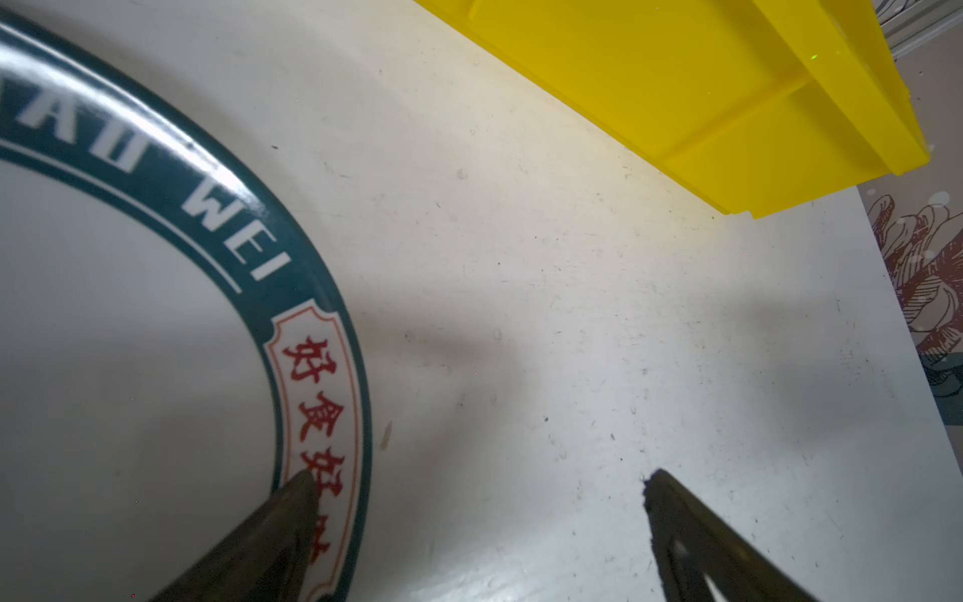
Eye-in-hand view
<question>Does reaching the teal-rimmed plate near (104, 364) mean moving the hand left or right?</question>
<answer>Aligning the TCP with the teal-rimmed plate near (104, 364) requires a shift to the left.</answer>
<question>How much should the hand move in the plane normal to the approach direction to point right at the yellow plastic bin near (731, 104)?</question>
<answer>In the gripper's frame, pointing the fingers straight at the yellow plastic bin near (731, 104) calls for a shift of 14 cm right and 9 cm up.</answer>
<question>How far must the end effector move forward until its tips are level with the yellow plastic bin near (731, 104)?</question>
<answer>Counting only the direction the gripper points, the yellow plastic bin near (731, 104) is ahead of the jaw tips by 14 cm.</answer>
